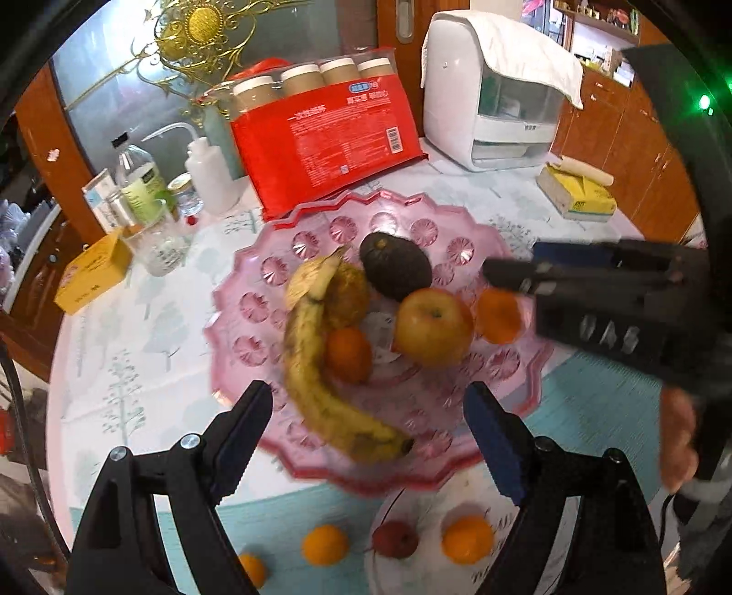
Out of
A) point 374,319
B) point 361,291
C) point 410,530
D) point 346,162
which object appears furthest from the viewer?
point 346,162

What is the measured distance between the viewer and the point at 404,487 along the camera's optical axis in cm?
13.6

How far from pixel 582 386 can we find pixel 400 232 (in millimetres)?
257

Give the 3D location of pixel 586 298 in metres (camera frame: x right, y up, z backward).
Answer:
(0.067, 0.004, -0.065)

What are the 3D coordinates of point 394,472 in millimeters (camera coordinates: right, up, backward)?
(18, -94, -144)

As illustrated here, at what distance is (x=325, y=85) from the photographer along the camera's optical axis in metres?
0.290

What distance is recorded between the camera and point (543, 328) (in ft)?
0.263

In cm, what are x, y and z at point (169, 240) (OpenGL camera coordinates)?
(-26.8, 9.7, -31.1)

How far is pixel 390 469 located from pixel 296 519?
4.24 inches

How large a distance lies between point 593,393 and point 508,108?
429mm

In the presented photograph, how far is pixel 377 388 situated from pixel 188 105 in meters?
0.558

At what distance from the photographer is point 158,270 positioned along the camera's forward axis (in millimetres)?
319

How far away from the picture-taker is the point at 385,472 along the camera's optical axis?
144 mm

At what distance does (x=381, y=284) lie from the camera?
232 millimetres

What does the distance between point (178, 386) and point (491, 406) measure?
288 mm

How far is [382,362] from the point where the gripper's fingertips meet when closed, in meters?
0.119

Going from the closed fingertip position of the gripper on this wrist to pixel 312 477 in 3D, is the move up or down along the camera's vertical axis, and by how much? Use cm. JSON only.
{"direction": "down", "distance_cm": 6.1}

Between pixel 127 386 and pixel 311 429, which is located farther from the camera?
pixel 127 386

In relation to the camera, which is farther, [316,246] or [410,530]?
[316,246]

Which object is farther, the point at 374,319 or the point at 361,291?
the point at 374,319

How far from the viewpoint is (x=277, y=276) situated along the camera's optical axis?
0.260m

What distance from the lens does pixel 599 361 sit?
0.231 metres

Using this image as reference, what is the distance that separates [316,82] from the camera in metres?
0.280

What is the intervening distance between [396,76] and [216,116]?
1.080ft

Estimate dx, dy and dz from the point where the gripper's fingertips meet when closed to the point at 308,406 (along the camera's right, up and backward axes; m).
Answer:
(-0.035, -0.027, -0.040)

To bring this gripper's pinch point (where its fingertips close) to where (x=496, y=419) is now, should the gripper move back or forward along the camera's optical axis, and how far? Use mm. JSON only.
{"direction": "back", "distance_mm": 48}

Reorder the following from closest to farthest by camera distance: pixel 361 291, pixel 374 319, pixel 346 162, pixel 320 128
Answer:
1. pixel 361 291
2. pixel 374 319
3. pixel 320 128
4. pixel 346 162
